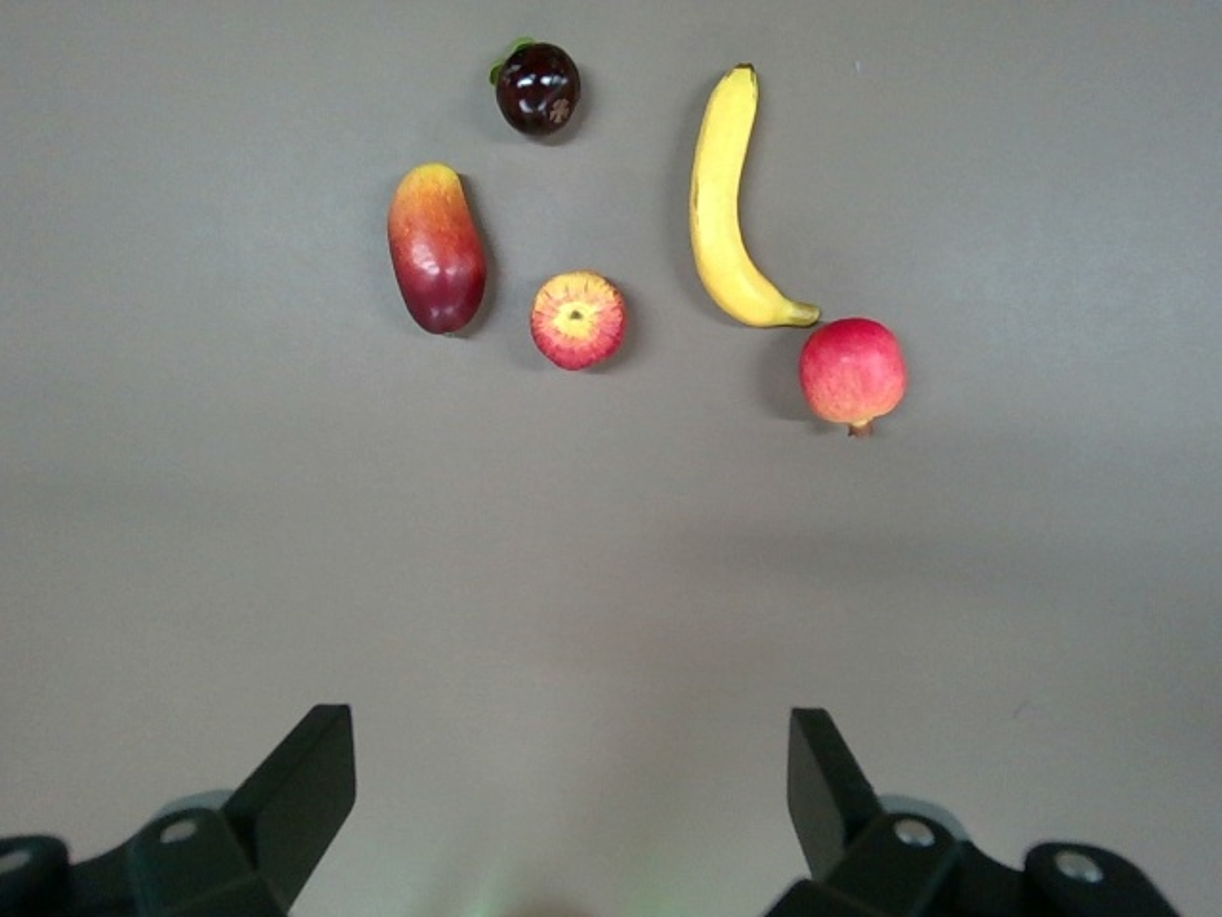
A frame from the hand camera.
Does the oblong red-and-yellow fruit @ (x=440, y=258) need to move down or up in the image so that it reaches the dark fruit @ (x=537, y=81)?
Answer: up
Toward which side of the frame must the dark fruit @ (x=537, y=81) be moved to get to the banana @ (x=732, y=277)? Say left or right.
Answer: right
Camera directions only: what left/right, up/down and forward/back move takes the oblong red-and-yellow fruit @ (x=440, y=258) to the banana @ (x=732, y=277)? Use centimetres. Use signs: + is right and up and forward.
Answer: [+21.1, -1.1, +1.1]
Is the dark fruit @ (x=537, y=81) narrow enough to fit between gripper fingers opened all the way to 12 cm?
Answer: Yep.
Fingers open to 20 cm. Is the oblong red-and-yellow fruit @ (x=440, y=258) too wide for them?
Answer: Nope.
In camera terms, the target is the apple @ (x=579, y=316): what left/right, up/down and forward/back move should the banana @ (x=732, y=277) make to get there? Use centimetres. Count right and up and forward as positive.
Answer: [-11.1, -3.1, -1.6]
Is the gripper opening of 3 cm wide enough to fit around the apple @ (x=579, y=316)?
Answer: Nope.
